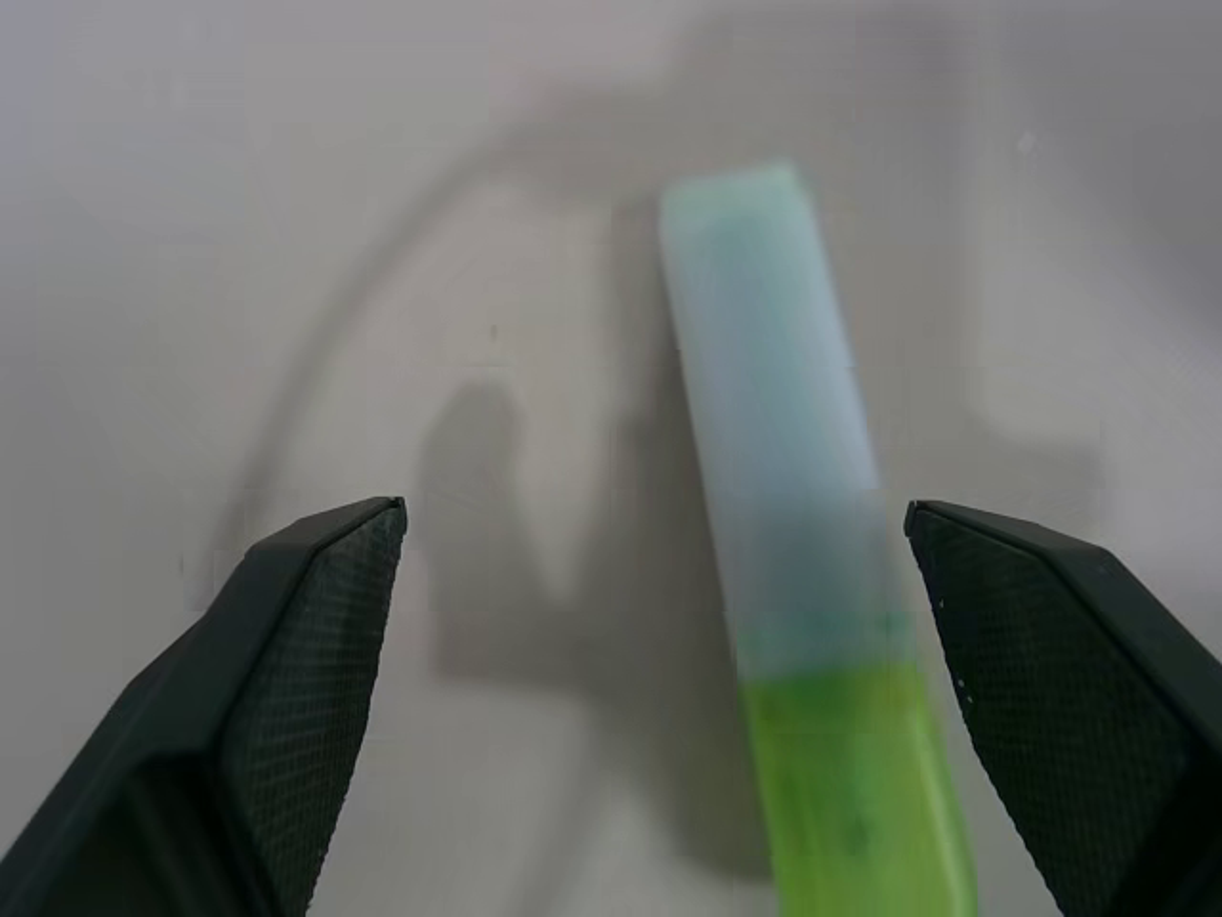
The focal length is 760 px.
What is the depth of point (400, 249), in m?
0.143
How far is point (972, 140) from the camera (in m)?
0.135
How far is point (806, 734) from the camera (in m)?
0.099
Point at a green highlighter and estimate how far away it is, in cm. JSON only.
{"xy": [867, 839], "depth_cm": 9.5}
